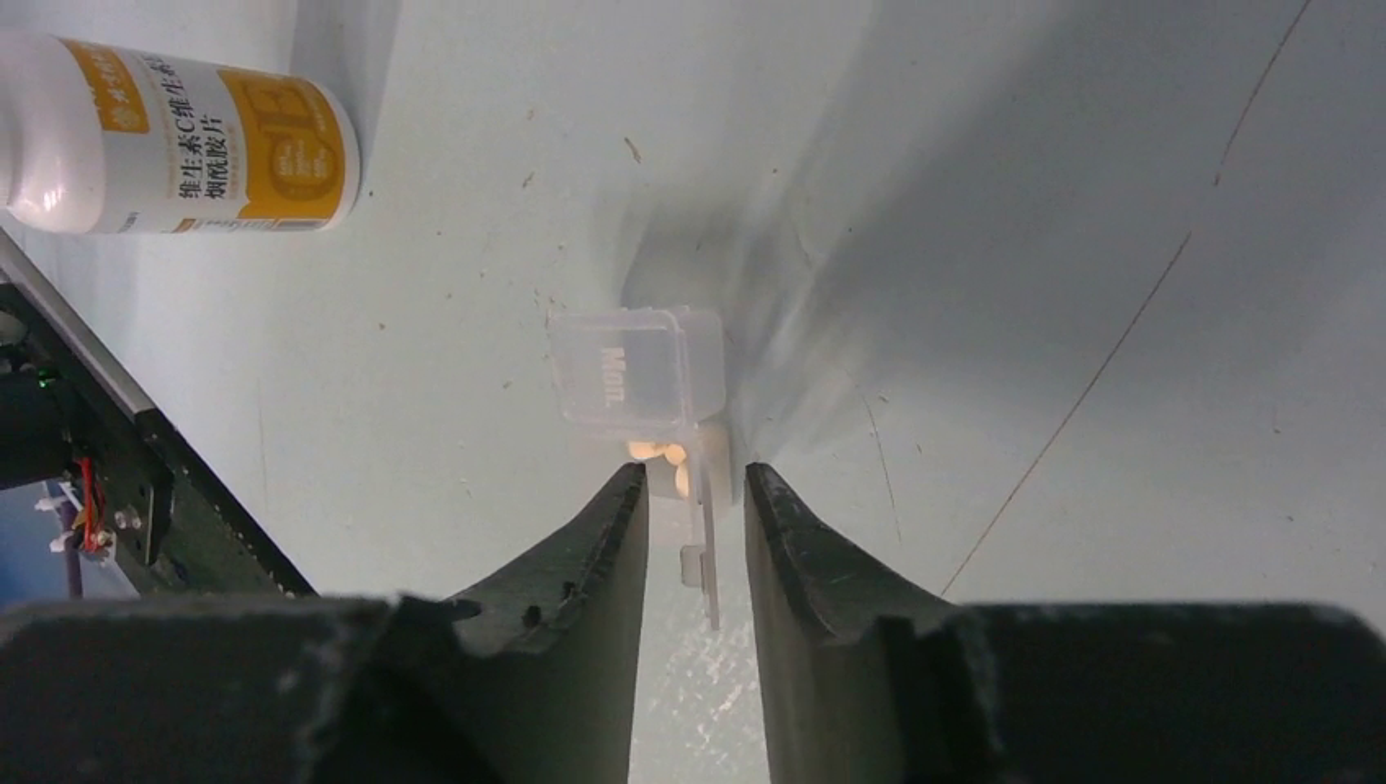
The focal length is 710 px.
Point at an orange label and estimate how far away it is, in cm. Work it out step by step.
Location: (118, 98)
Opposite edges: (90, 45), (132, 133)
Size in the image = sqrt((132 - 90)^2 + (133 - 45)^2) = 98 px
Physical size ≈ 2.4 cm
Distance = focal length * physical size / size in the image = 710 * 2.4 / 98 = 17.4 cm
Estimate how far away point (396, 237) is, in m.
0.233
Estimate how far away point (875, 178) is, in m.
0.149
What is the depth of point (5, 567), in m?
0.562
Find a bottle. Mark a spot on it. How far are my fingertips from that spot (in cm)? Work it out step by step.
Where the fingertips would meet: at (696, 476), depth ≈ 14.9 cm
Bottle: at (170, 146), depth ≈ 18.6 cm
Ahead = object depth - fingertip depth = 18.6 - 14.9 = 3.7 cm
Right of the fingertips ≈ -14.1 cm
Down from the fingertips ≈ -8.4 cm
Distance = sqrt(ahead^2 + right^2 + down^2) = sqrt(3.7^2 + (-14.1)^2 + (-8.4)^2) = 16.8 cm
